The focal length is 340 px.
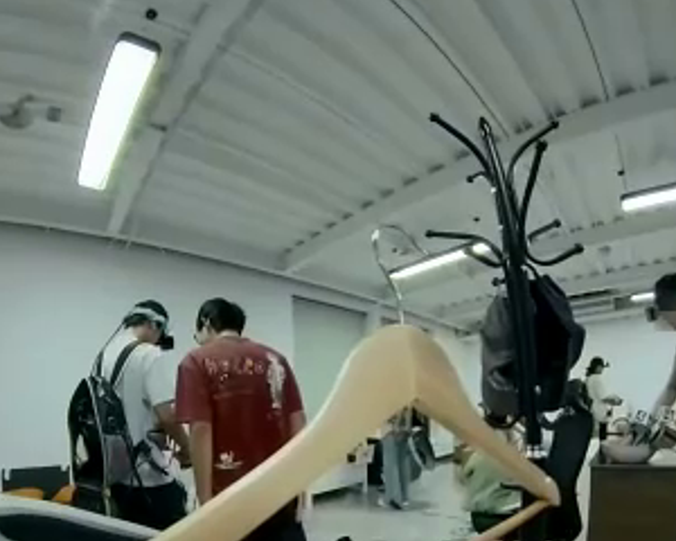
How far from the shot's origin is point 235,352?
113.5 cm

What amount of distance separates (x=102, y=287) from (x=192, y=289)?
0.917m

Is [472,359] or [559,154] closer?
[559,154]

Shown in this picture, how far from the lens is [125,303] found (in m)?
2.996

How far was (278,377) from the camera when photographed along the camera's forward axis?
115.9cm

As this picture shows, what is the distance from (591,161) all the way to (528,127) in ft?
2.484

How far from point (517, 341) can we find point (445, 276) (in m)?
4.150

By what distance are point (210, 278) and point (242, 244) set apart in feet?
1.741

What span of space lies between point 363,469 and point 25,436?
3.685 metres

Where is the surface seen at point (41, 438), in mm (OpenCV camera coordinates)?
(-2533, 1210, 2034)

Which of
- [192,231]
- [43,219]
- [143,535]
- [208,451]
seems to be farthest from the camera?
[192,231]

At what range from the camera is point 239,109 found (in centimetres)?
229.5

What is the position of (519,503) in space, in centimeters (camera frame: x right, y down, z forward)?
(103.6, 118.4, 143.7)

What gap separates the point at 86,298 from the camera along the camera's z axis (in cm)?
278.0

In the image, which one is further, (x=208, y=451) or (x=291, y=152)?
(x=291, y=152)

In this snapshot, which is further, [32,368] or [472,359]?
[472,359]

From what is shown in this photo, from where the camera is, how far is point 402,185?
124.45 inches

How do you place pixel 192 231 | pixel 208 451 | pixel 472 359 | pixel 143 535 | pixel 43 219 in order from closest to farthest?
pixel 143 535, pixel 208 451, pixel 43 219, pixel 192 231, pixel 472 359

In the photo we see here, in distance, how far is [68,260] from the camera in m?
2.791

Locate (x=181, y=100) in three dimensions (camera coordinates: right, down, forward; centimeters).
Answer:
(-84.2, -100.4, 186.2)

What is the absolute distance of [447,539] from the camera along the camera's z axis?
2.073 meters

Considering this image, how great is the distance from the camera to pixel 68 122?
2024 mm

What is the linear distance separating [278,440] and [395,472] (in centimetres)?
276.0
